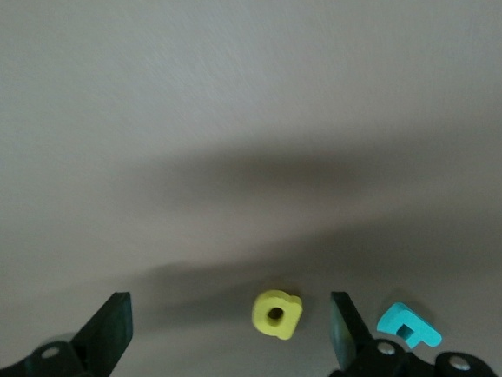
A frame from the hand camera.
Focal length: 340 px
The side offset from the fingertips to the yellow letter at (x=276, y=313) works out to 24 millimetres to the right.
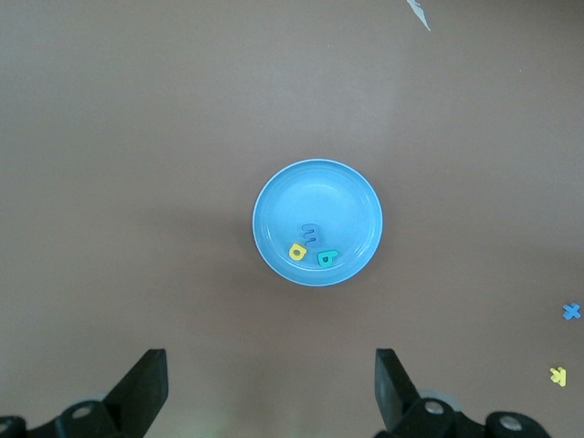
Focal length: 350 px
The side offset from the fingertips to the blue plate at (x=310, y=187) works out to 34 millimetres to the right.
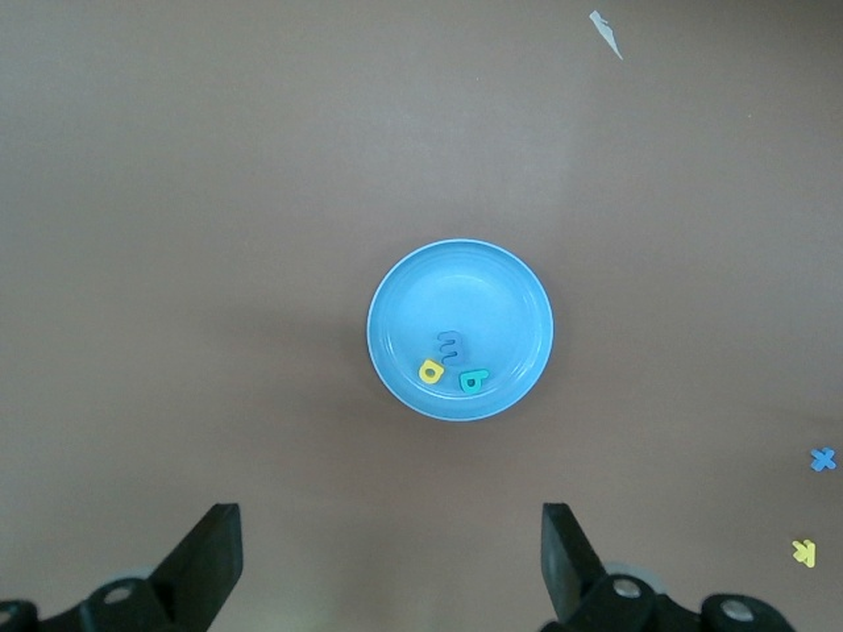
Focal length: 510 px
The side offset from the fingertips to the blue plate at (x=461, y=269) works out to 48 millimetres to the right.
